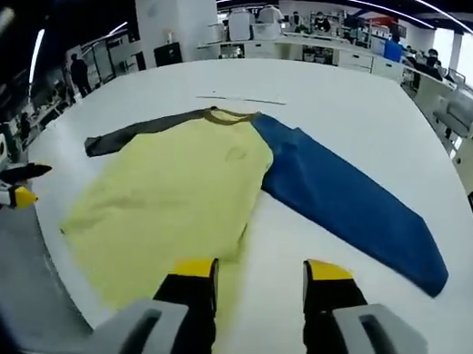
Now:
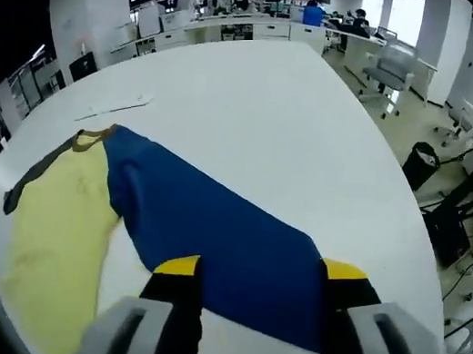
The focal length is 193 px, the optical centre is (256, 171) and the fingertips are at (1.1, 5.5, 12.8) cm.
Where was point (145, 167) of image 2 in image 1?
[305, 154]
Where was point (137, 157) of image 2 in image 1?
[297, 144]
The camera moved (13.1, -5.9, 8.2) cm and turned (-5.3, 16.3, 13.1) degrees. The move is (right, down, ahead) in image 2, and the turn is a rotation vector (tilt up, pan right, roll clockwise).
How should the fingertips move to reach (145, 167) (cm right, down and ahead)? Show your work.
In image 1: (305, 154)
Lens distortion: too large to triangulate
Depth by eye ≈ 22.1 cm
Right of the camera ≈ -14.5 cm
Down from the camera ≈ -0.6 cm
From the fingertips = (right, down, depth) - fingertips = (-14.5, -0.6, 22.1) - (1.1, 5.5, 12.8) = (-15.6, -6.1, 9.3) cm
Would closing now pinch that exact spot? no
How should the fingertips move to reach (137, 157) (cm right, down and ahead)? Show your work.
In image 1: (297, 144)
Lens distortion: too large to triangulate
Depth by eye ≈ 23.3 cm
Right of the camera ≈ -16.6 cm
Down from the camera ≈ -2.0 cm
From the fingertips = (right, down, depth) - fingertips = (-16.6, -2.0, 23.3) - (1.1, 5.5, 12.8) = (-17.7, -7.5, 10.5) cm
Would closing now pinch that exact spot? no
